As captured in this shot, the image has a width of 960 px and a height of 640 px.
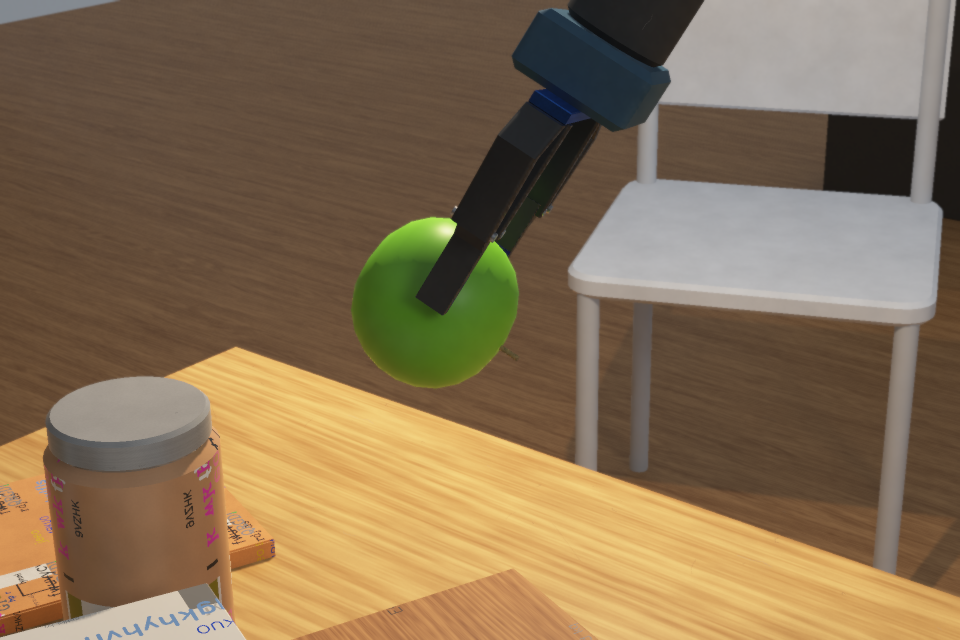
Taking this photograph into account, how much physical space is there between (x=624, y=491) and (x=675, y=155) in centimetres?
315.6

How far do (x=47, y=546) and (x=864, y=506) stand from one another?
1678 mm

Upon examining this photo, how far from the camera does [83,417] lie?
719 millimetres

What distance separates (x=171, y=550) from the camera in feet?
2.352

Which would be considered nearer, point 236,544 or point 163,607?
point 163,607

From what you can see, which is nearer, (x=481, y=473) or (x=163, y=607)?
(x=163, y=607)

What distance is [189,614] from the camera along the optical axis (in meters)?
0.669

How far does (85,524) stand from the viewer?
0.709 metres

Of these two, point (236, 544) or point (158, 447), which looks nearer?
point (158, 447)

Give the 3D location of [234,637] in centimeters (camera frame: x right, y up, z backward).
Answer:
(-10.0, -12.9, -65.3)

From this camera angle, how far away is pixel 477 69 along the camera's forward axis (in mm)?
4930

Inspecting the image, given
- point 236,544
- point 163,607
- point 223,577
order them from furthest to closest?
point 236,544, point 223,577, point 163,607

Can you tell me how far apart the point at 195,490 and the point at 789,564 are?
338 millimetres

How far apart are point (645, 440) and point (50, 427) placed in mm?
1787

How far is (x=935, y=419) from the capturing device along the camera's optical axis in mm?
2614

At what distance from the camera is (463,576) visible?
86.5 centimetres

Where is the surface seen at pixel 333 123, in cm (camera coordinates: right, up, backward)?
(-39.8, 53.4, -436.6)

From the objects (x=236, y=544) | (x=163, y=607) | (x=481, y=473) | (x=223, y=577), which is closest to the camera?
(x=163, y=607)

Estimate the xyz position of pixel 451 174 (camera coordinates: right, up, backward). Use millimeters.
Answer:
(-69, 355, -3912)

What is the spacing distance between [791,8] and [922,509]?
2.471 ft

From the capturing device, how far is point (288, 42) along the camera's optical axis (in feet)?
17.462

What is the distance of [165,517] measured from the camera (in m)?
0.710

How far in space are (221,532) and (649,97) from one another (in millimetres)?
279
